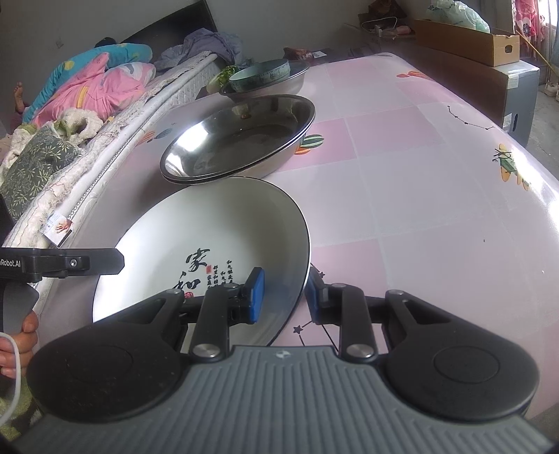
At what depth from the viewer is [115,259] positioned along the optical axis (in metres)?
0.16

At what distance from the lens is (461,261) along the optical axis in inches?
5.91

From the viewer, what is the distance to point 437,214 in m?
0.18

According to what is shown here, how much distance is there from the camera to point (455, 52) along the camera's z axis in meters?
0.67

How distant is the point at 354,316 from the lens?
0.241ft

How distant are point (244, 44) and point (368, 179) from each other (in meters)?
1.96

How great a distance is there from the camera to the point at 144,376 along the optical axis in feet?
0.14

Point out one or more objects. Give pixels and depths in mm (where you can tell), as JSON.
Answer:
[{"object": "white plate", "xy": [209, 237], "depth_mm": 205}, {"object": "green-patterned bowl", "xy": [261, 73]}, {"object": "stacked steel basins", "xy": [240, 139], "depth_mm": 348}]

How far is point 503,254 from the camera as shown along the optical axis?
138 millimetres

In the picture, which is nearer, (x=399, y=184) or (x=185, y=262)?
(x=185, y=262)

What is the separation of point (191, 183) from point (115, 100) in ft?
2.89

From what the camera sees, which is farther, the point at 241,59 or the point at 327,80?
the point at 241,59

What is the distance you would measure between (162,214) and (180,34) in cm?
202.7

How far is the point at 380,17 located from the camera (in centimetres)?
132.4

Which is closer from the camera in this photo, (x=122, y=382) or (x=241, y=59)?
(x=122, y=382)

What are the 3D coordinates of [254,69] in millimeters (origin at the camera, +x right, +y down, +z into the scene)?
(-58, -296, 475)

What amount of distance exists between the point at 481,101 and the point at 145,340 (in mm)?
1066

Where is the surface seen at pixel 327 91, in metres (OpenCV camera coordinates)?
(0.077, -0.211, 0.411)
